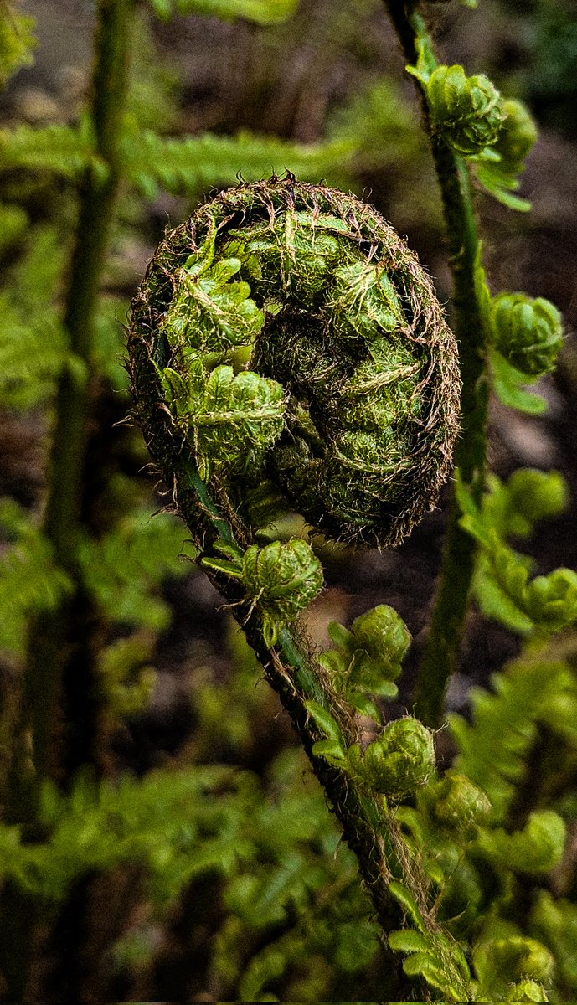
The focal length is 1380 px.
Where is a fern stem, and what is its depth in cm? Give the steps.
Position in the image: (295, 694)
Endpoints: (186, 461), (403, 984)
Apparent size = sqrt((403 - 186)^2 + (984 - 461)^2) = 566 px
Real size ≈ 6.2 cm
Depth = focal length * real size / apparent size = 1380 * 6.2 / 566 = 15.1 cm
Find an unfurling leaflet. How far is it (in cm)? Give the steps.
Position in the image: (297, 360)
Endpoints: (195, 215), (415, 519)
Apparent size = sqrt((415 - 195)^2 + (519 - 215)^2) = 375 px
Real size ≈ 3.9 cm
Depth = focal length * real size / apparent size = 1380 * 3.9 / 375 = 14.4 cm
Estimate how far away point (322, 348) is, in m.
0.146
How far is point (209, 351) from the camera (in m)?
0.140
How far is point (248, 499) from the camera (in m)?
0.152
